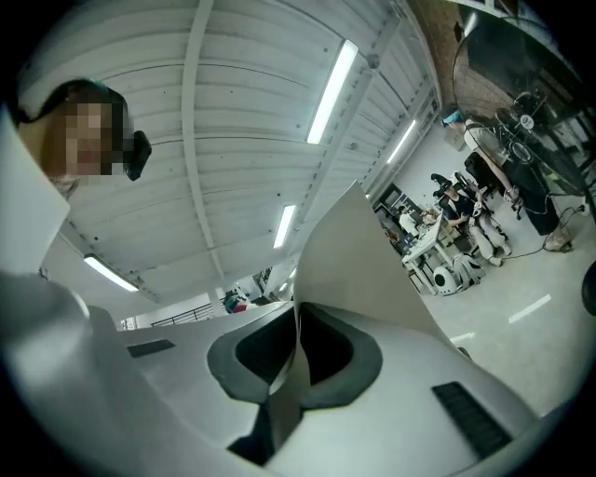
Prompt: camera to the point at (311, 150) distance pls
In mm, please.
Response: 2109mm

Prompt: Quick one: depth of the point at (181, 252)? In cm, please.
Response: 214.9cm

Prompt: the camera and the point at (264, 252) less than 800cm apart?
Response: Yes

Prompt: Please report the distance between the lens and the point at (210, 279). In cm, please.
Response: 332.3cm

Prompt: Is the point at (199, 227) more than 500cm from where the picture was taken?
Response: No

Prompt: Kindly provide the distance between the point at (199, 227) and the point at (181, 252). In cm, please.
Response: 70.0cm

